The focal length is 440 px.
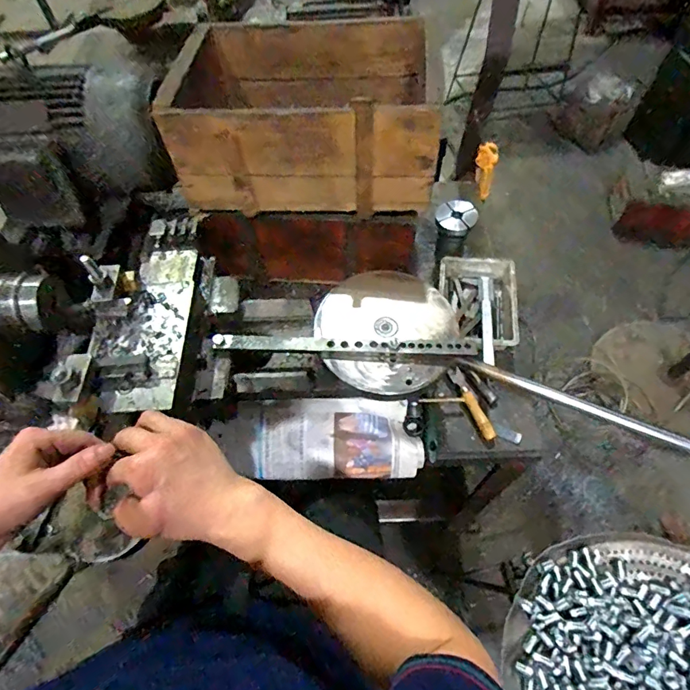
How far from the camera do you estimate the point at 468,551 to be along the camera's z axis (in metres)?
1.286

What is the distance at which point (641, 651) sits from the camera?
0.553 metres

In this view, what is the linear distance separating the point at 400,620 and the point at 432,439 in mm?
338

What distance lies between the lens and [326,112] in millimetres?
537

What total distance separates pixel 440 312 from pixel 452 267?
0.224 metres

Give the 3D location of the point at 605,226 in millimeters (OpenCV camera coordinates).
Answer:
(1096, -499, 1870)

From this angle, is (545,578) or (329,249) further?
(329,249)

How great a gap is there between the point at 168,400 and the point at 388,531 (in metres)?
0.790

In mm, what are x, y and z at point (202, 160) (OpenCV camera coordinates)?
(-200, -259, 623)

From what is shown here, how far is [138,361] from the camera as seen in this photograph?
50.7cm

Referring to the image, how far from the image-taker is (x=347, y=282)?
0.638 meters

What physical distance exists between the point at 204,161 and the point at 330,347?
0.321 metres

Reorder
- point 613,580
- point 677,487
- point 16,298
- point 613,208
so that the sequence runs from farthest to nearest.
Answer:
point 613,208, point 677,487, point 613,580, point 16,298

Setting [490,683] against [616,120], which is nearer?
[490,683]

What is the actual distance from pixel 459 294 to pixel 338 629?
587mm

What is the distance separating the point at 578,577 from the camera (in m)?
0.594

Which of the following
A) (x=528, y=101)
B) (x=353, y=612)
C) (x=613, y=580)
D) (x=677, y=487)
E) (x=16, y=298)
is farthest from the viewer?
(x=528, y=101)

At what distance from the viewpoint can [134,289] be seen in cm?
56.0

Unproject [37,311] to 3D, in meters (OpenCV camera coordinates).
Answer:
(-0.366, -0.039, 0.528)

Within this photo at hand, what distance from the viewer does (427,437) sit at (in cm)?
63.9

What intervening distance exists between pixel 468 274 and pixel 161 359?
1.764 feet

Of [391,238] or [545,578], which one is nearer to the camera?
[545,578]

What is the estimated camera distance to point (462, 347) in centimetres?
56.2
